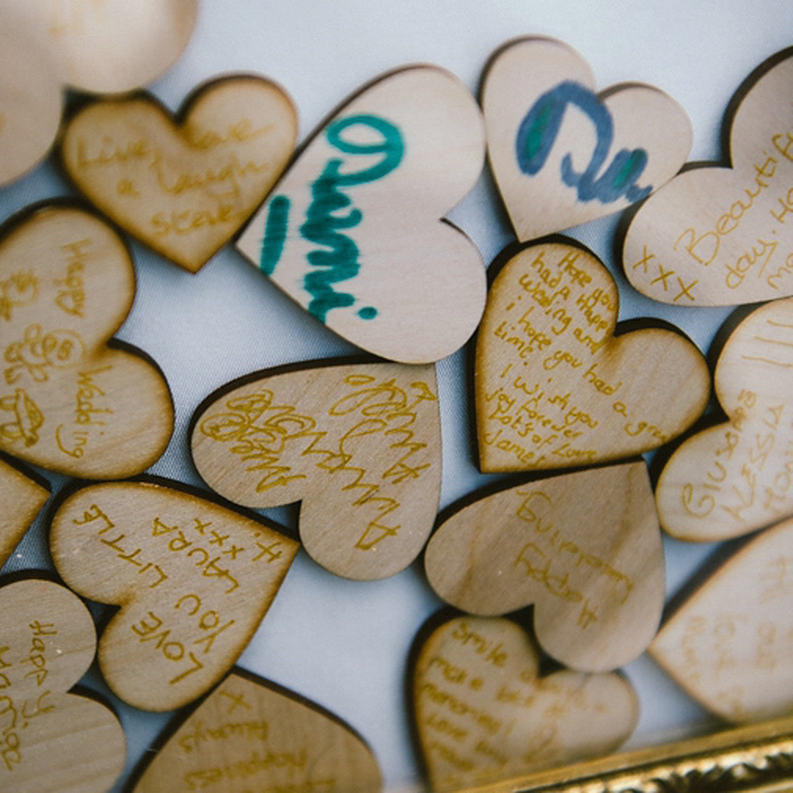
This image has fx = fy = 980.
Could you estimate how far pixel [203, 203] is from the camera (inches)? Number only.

5.2

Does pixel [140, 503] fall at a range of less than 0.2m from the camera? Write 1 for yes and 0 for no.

1

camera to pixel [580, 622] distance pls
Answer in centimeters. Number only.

16.2

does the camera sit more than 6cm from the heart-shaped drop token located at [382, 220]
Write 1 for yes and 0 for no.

1

